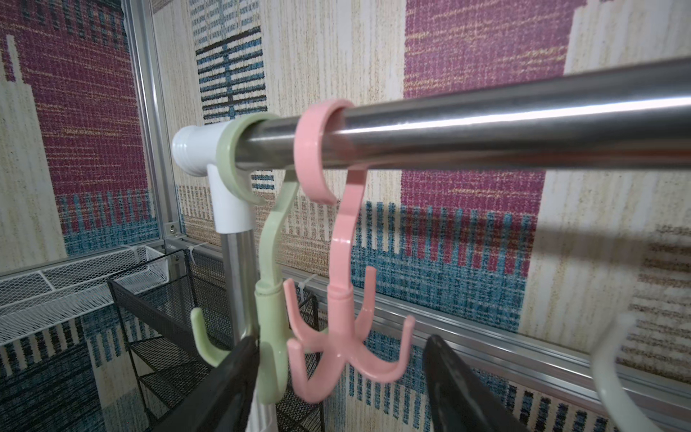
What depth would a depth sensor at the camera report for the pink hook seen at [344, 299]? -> In camera coordinates, the pink hook seen at [344, 299] has a depth of 104 mm.
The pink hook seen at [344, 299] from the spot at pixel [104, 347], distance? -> The 3D distance between the pink hook seen at [344, 299] and the spot at pixel [104, 347] comes to 619 mm.
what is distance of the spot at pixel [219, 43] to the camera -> The estimated depth of the spot at pixel [219, 43] from the camera is 374 mm.
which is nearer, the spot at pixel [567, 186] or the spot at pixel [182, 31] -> Of the spot at pixel [567, 186] and the spot at pixel [182, 31], the camera is closer to the spot at pixel [567, 186].
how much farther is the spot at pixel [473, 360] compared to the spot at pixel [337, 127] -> The difference in camera distance, the spot at pixel [473, 360] minus the spot at pixel [337, 127], is 164 mm.
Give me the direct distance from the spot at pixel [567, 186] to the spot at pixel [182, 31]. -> From the spot at pixel [567, 186] to the spot at pixel [182, 31] it is 579 mm.
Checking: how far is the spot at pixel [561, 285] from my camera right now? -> The spot at pixel [561, 285] lies at roughly 237 mm from the camera.
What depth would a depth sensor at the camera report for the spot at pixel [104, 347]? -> The camera depth at the spot at pixel [104, 347] is 466 mm.
